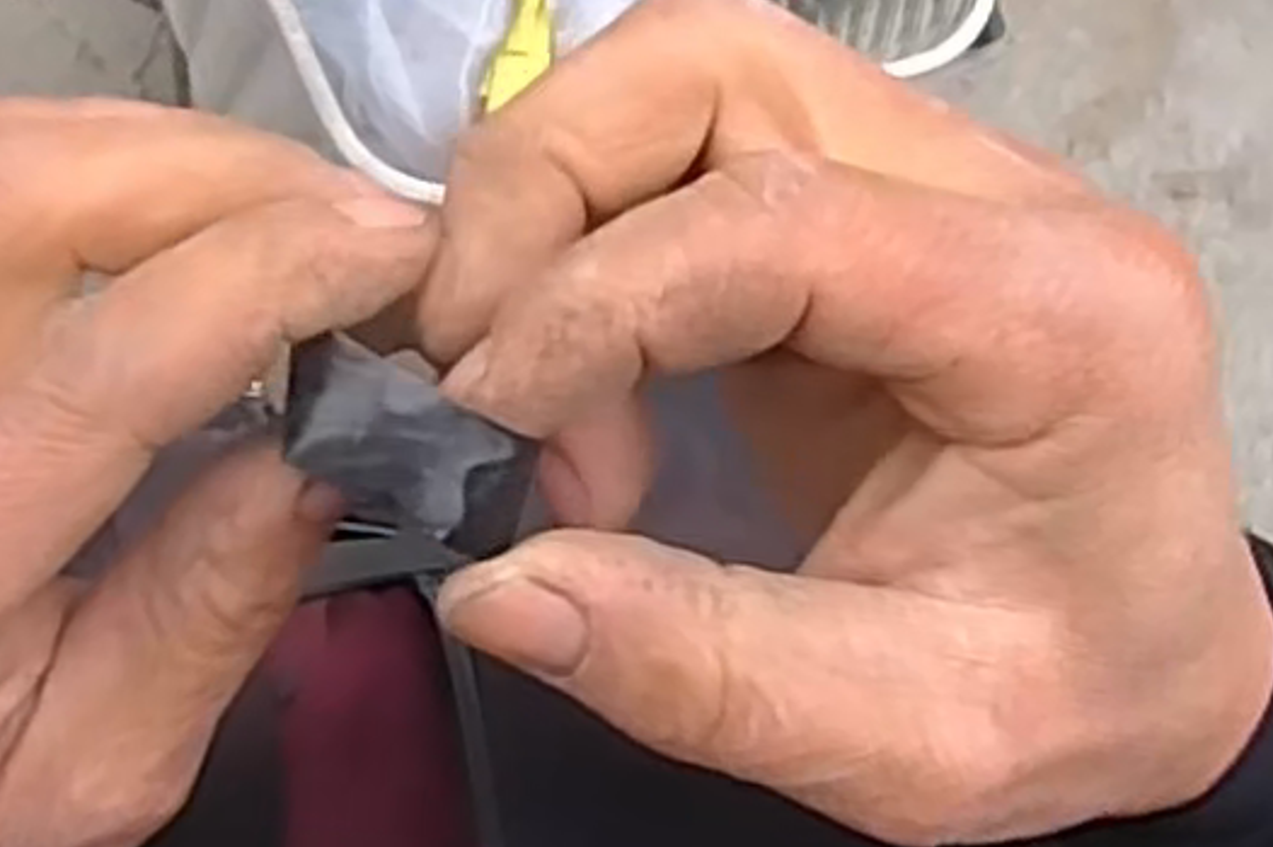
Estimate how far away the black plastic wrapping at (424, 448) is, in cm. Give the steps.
Edge pixels: (285, 400), (526, 507)
Real size ≈ 3.0 cm
Size in the image = √((526 − 285)² + (507 − 400)²) = 264 px
Focal length ≈ 1610 px
Depth = focal length × real size / size in the image = 1610 × 3.0 / 264 = 18.3 cm
